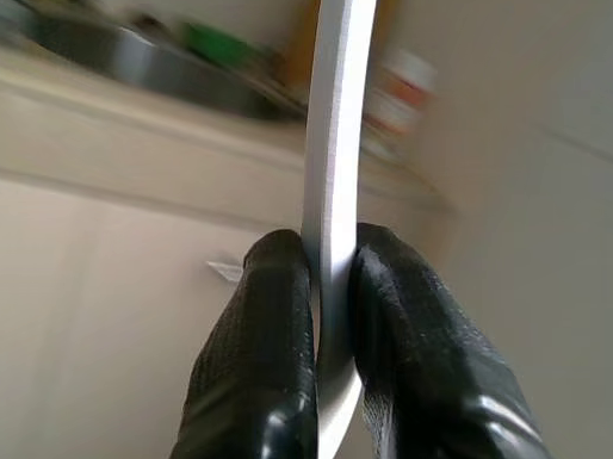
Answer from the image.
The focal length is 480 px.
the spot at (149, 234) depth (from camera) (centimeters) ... 45.7
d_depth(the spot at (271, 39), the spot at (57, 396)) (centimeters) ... 42.3
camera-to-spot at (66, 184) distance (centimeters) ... 40.5
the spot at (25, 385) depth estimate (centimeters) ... 51.3
